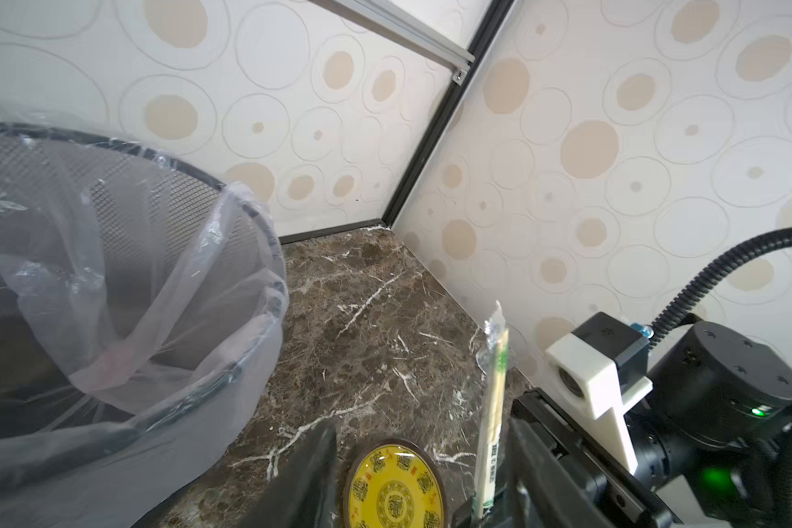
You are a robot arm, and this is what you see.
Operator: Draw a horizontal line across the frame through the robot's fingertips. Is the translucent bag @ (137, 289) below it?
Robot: no
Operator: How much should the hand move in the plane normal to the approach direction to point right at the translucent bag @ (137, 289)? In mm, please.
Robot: 274 mm left, 67 mm down
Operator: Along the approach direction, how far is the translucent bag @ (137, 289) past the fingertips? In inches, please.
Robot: 8 in
